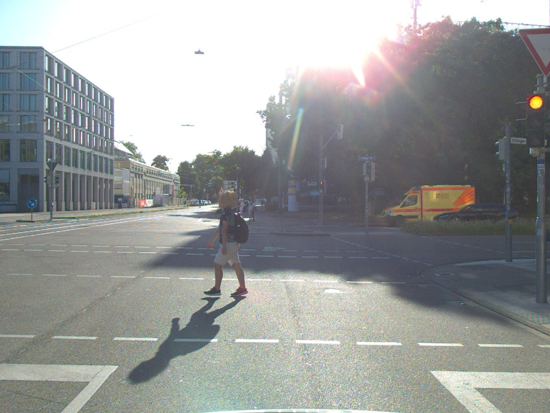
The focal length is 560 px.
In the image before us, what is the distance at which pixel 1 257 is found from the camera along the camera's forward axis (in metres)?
14.7

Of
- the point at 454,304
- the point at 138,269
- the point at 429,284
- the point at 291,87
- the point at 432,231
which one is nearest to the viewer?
the point at 454,304

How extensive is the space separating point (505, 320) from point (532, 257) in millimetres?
8617

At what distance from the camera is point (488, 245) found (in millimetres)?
19939

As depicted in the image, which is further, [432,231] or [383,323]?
[432,231]

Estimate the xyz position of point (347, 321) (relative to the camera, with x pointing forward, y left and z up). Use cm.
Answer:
(753, -99, -149)

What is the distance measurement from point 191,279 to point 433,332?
18.5 ft

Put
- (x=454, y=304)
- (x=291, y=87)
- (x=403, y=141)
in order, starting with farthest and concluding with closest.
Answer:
(x=291, y=87) > (x=403, y=141) > (x=454, y=304)

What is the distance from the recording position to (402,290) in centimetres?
1039

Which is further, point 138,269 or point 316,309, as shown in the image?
point 138,269

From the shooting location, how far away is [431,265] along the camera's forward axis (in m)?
14.6

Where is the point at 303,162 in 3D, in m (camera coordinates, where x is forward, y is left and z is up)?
(46.32, -2.38, 3.47)

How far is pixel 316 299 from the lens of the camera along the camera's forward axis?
941 cm

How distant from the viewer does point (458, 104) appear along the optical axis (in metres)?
42.3

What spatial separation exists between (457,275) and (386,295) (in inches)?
125

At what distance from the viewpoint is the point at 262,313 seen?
8022 millimetres

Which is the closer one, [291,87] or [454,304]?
[454,304]

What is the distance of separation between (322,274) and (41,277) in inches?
232

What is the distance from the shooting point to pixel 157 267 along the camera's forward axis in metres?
13.1

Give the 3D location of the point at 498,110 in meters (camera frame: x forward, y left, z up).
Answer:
(49.20, -19.91, 8.08)

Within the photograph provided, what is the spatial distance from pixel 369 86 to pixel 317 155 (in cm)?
749

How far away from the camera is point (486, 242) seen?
69.5 feet

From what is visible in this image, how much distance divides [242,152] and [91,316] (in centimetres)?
6890
